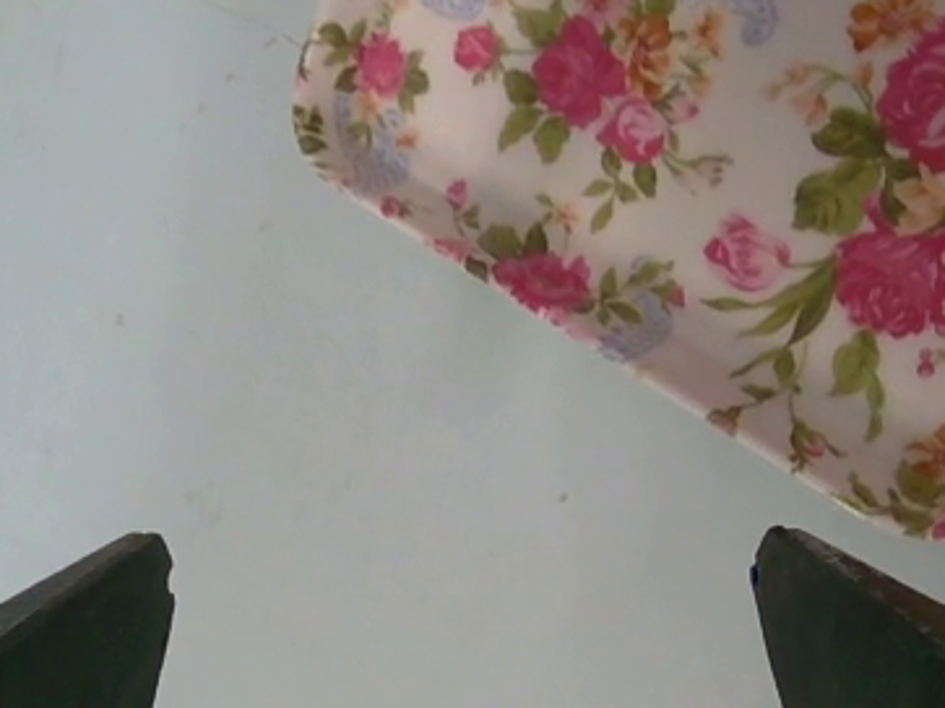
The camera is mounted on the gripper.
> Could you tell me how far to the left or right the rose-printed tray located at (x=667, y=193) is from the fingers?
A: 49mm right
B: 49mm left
A
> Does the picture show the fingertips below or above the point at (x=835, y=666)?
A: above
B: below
A
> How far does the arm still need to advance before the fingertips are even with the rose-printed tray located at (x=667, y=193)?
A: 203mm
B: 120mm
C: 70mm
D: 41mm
B
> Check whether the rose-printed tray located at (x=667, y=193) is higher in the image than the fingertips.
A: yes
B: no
A
